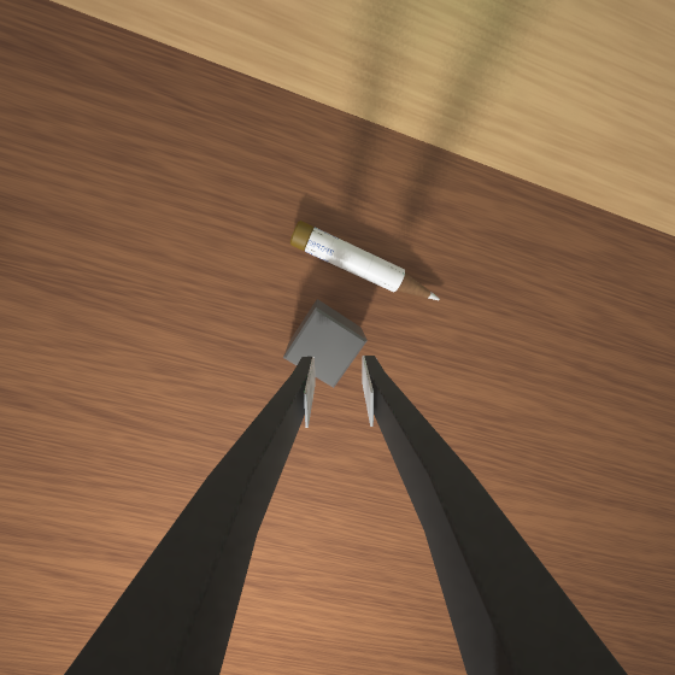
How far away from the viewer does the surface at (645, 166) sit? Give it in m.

The depth is 0.190 m.

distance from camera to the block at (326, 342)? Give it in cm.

Estimated at 17.5 cm.

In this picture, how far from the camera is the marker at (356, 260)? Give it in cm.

That's 18.3 cm.

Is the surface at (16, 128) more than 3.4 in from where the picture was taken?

Yep.

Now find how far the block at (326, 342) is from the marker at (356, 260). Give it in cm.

It comes to 5.1 cm.

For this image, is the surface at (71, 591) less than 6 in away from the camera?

Nope.

